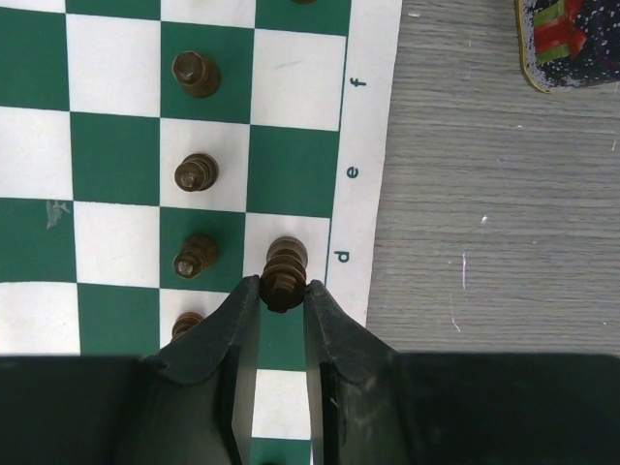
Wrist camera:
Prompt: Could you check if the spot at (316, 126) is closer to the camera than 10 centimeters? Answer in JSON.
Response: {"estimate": false}

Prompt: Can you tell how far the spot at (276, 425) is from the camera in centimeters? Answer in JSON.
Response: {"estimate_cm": 20.2}

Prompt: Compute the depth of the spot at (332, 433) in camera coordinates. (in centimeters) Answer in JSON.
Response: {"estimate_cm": 6.1}

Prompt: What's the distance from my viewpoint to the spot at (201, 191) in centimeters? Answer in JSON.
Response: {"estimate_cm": 17.7}

